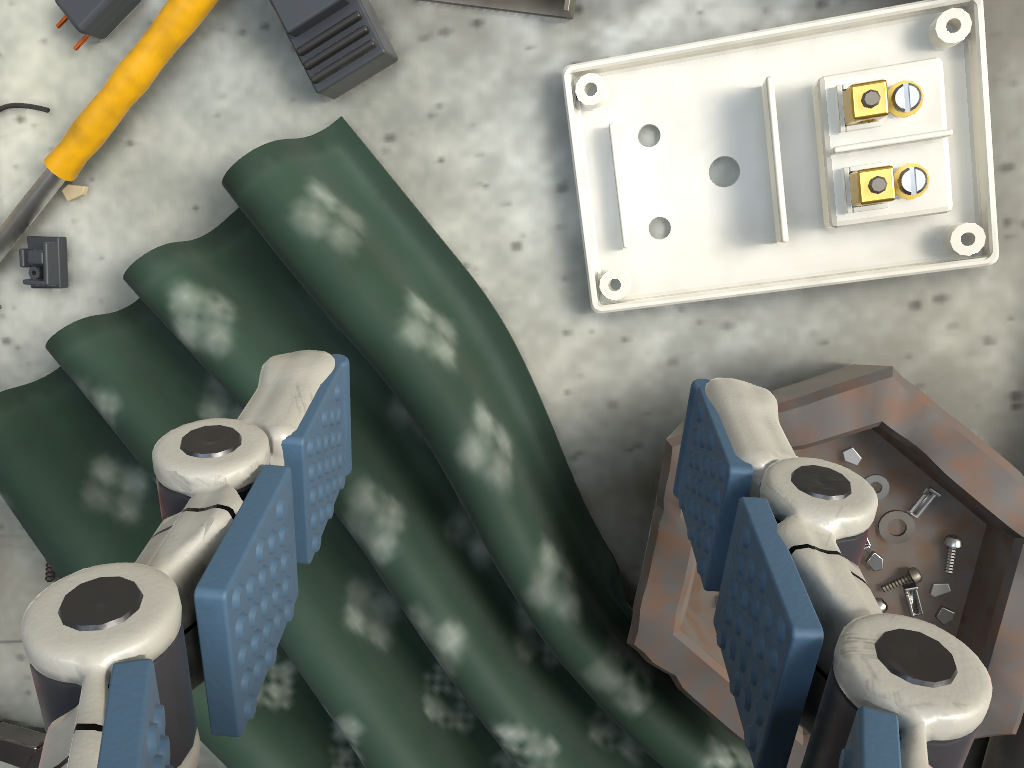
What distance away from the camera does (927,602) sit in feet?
0.704

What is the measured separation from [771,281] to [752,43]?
6.0 centimetres

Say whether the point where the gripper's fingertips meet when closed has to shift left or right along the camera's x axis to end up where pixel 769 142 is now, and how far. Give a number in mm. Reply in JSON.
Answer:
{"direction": "right", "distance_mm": 63}

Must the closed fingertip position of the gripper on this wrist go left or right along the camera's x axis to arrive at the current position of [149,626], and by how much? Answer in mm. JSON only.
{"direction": "left", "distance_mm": 36}

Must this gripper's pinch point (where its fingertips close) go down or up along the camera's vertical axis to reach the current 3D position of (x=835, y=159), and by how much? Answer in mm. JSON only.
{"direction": "up", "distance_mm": 68}

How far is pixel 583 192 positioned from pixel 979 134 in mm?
96

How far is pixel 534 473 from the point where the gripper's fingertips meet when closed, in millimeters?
113

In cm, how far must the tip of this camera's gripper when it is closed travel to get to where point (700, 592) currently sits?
10.4

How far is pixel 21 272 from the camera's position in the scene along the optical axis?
278mm

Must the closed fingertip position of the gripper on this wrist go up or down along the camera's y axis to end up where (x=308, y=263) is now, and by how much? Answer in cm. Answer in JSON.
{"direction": "up", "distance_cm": 4.5}

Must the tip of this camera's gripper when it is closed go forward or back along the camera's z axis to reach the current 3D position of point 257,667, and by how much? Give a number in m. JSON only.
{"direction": "back", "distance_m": 0.031}

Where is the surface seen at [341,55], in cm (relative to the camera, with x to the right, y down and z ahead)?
(-4.5, -8.6, 23.7)

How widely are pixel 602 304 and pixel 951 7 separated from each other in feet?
0.358

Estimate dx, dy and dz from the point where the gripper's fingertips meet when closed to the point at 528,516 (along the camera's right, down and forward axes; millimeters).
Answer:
(4, 21, 98)

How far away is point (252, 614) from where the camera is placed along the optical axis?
105 millimetres

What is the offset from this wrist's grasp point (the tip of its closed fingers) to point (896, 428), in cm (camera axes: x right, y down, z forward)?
(8.3, -0.5, 5.7)

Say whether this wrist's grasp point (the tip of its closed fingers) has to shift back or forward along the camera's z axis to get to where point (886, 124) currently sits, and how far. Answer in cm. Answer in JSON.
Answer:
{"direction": "forward", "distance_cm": 7.4}

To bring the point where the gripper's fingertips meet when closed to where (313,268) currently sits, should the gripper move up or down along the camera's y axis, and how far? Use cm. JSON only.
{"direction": "up", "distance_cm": 4.4}

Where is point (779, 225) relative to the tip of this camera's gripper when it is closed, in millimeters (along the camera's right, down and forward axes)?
(65, -53, 82)

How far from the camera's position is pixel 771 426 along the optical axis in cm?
13.6
